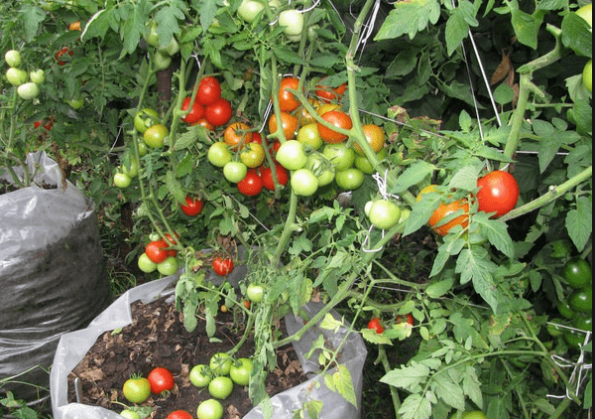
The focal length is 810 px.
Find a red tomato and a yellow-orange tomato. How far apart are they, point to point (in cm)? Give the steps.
Red tomato: pixel (497, 193), depth ≈ 101.3 cm
Yellow-orange tomato: pixel (448, 211), depth ≈ 104.1 cm
Gap across the image ≈ 6.1 cm
Depth gap = 104.1 − 101.3 = 2.8 cm
Distance = √(gap across the image² + depth gap²) = √(6.1² + 2.8²) = 6.7 cm
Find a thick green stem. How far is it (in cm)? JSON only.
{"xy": [549, 195], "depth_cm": 100.9}
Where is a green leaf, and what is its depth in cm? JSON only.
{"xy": [478, 273], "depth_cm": 96.8}
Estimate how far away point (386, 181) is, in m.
1.167
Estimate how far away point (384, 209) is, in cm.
112.9
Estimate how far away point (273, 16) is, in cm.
122.4
